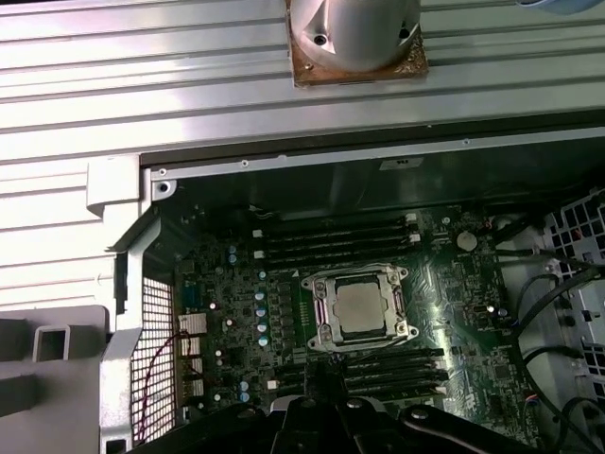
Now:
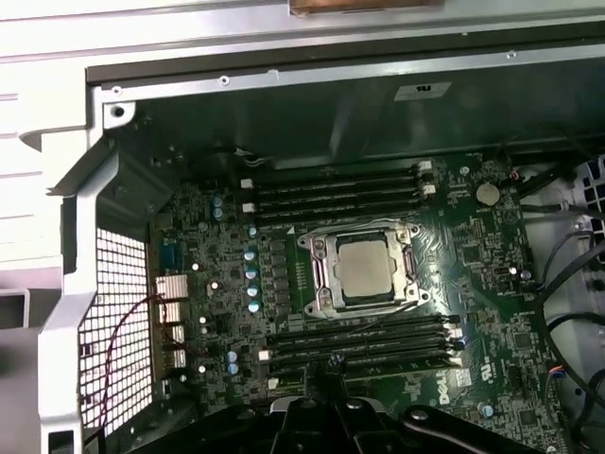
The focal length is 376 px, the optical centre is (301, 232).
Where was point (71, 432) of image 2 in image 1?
[123, 441]
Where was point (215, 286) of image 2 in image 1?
[229, 323]
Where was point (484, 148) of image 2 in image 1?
[461, 201]
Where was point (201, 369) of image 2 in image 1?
[217, 397]
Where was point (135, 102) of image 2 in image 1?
[176, 180]
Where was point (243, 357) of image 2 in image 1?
[253, 386]
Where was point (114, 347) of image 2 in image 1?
[151, 374]
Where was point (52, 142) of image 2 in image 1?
[111, 211]
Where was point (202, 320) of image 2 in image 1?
[218, 353]
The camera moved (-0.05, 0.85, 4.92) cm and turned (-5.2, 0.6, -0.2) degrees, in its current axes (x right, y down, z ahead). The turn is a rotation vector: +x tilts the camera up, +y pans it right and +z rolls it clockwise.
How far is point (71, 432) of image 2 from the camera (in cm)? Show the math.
Same point in image 1: (123, 441)
Lens distortion: small
Without the rotation = (123, 441) rotated by (5.2, -0.6, 0.2) degrees = (126, 399)
Disparity in x = 126 − 71 = 55 px
Pixels from centre = 126 − 301 = -175 px
Depth = (focal length × move right − pixels from centre × move ahead) ÷ disparity = (376 × (-0.05) − (-175) × 4.92) ÷ 55 = (-18.8 − (-861)) ÷ 55 = 842.2 ÷ 55 = 15.3 cm
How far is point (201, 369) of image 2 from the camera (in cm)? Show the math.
Same point in image 1: (217, 397)
Lens distortion: small
Without the rotation = (217, 397) rotated by (5.2, -0.6, 0.2) degrees = (215, 358)
Disparity in x = 215 − 201 = 14 px
Pixels from centre = 215 − 301 = -86 px
Depth = (focal length × move right − pixels from centre × move ahead) ÷ disparity = (376 × (-0.05) − (-86) × 4.92) ÷ 14 = (-18.8 − (-423.12)) ÷ 14 = 404.32 ÷ 14 = 28.9 cm
